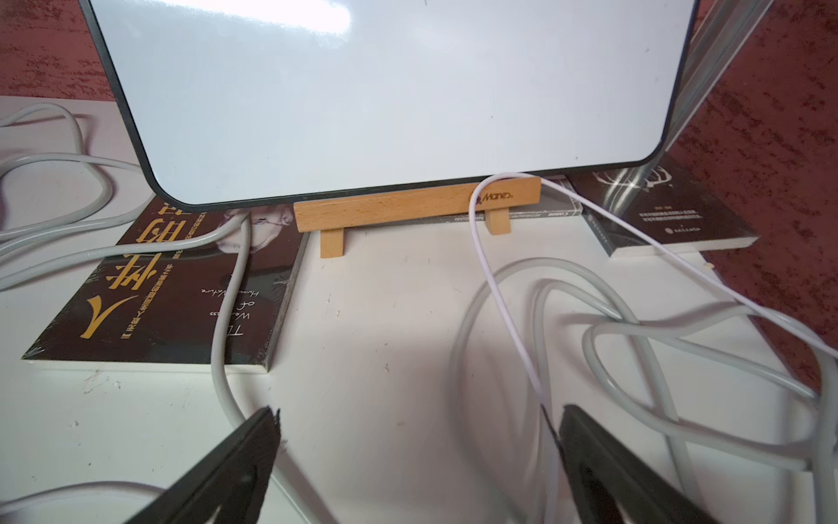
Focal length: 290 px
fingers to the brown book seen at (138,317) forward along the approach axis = 0.095 m
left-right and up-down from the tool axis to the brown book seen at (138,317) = left: 0.186 m, down: 0.035 m
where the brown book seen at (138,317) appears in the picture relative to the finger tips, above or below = above
